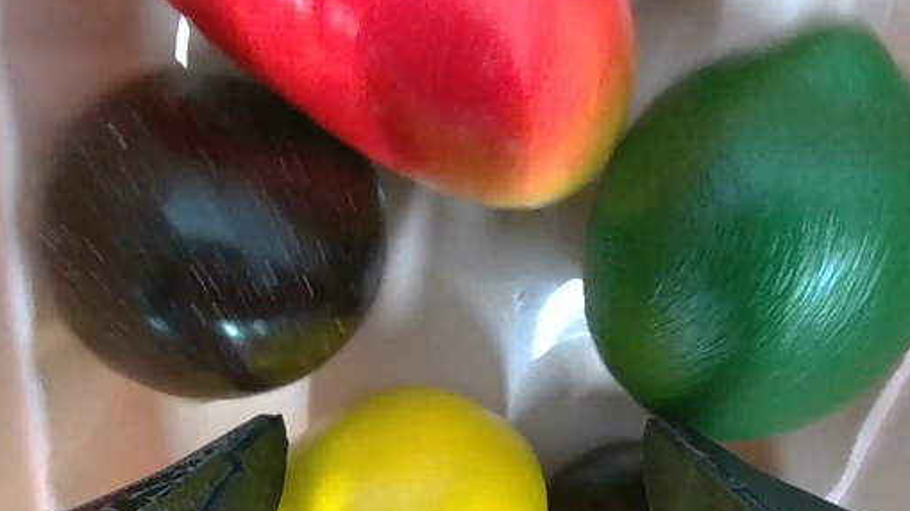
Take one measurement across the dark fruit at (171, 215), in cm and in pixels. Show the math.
Physical size ≈ 5.8 cm
Opposite edges: (67, 141), (345, 339)
Apparent size = √((345 - 67)² + (339 - 141)²) = 341 px
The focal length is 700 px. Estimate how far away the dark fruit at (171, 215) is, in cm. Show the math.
Distance from the camera = focal length × physical size / apparent size = 700 × 5.8 / 341 = 11.9 cm
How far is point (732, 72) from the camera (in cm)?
11.9
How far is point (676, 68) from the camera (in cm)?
15.4
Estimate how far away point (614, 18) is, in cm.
10.8
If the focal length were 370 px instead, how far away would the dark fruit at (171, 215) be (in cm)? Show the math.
Distance from the camera = focal length × physical size / apparent size = 370 × 5.8 / 341 = 6.3 cm
